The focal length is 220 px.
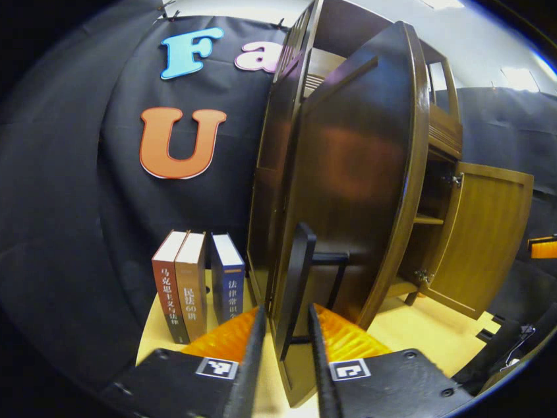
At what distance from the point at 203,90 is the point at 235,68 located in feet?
0.54

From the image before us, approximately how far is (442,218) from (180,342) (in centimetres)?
79.5

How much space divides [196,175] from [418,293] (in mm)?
920

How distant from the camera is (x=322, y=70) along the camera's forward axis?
293 millimetres

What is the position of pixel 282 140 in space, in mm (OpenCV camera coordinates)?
(6, -137, 357)

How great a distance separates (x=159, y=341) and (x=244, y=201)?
57.1 cm

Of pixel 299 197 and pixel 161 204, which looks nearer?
pixel 299 197

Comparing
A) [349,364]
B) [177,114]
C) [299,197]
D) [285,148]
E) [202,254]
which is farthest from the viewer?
[177,114]

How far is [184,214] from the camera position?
69.2cm

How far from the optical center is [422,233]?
58.2cm

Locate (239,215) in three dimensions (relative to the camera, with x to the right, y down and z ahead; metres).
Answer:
(-0.141, 0.025, 0.753)

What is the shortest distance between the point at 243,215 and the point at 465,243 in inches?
29.46

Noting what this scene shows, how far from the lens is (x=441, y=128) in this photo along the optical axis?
40.3cm

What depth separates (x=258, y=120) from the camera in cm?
69.8

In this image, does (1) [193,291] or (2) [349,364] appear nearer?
(2) [349,364]

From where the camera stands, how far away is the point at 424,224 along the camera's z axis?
0.58 m

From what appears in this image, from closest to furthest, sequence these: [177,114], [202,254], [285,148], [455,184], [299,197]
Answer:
1. [299,197]
2. [285,148]
3. [202,254]
4. [455,184]
5. [177,114]

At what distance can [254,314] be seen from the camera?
0.12 m

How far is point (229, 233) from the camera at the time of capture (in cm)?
75.7

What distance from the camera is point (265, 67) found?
0.65 m

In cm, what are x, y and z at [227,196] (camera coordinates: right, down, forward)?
(-17.9, -5.2, 72.6)

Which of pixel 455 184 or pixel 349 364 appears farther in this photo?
pixel 455 184

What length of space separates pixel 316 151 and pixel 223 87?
63.8 centimetres
